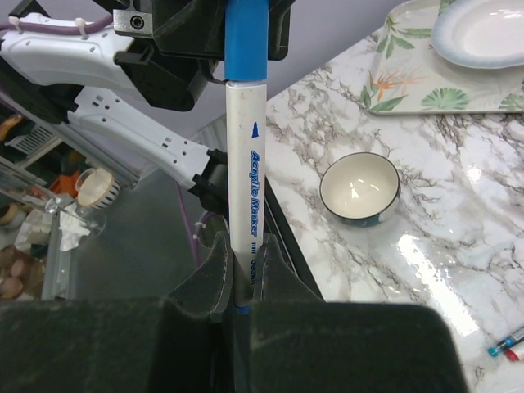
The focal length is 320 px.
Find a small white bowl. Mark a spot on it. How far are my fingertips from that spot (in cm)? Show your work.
Where the fingertips would meet: at (251, 240), depth ≈ 14.9 cm
Small white bowl: at (99, 190), depth ≈ 77.3 cm
Ahead = object depth - fingertip depth = 77.3 - 14.9 = 62.4 cm
Right of the fingertips ≈ -39.3 cm
Down from the fingertips ≈ -3.9 cm
Straight-line distance = √(ahead² + right² + down²) = √(62.4² + (-39.3)² + (-3.9)²) = 73.8 cm
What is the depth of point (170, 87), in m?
0.263
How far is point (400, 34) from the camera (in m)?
0.657
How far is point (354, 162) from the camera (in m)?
0.497
